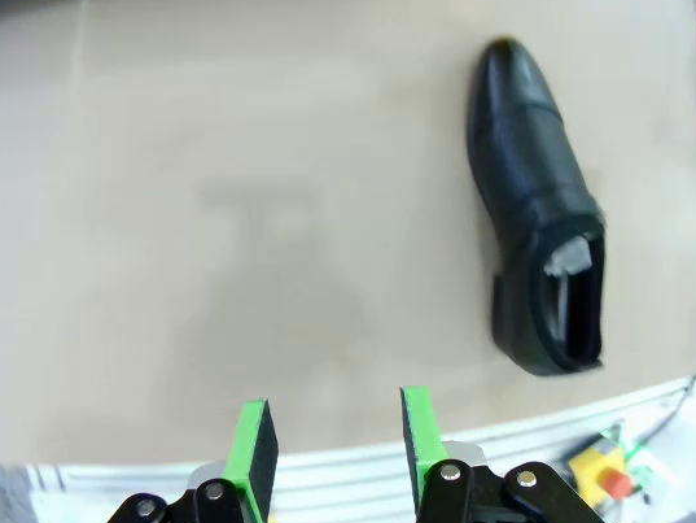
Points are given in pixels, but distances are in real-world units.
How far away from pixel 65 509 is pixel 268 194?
0.464m

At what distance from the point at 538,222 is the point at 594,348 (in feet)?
0.348

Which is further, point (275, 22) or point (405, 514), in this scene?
point (405, 514)

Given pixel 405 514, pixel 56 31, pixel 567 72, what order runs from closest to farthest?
pixel 56 31
pixel 567 72
pixel 405 514

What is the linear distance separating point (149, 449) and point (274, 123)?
280 millimetres

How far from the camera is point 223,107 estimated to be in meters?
0.333

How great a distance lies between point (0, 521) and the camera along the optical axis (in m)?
1.047

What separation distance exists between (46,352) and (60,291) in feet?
0.174

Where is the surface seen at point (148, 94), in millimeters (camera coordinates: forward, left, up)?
(320, 149, 129)

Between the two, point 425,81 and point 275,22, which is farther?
point 425,81

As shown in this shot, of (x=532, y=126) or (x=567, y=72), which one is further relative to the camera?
(x=567, y=72)

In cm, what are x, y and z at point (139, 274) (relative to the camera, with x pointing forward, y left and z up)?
(33.1, 15.7, -0.8)

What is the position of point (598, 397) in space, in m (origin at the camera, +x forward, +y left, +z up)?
(0.430, -0.263, -0.138)

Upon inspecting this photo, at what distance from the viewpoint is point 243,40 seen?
330 mm

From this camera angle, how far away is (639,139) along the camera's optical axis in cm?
41.1

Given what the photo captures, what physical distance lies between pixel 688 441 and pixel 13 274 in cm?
88.8

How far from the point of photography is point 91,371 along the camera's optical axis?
32.8 cm

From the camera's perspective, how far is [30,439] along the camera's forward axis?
319 mm

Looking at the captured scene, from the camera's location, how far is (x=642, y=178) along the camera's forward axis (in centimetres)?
41.5

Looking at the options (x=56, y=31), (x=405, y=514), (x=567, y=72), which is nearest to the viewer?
(x=56, y=31)

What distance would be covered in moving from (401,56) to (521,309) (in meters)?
0.218

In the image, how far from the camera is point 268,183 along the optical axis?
34.5 cm

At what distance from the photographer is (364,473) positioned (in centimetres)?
53.4
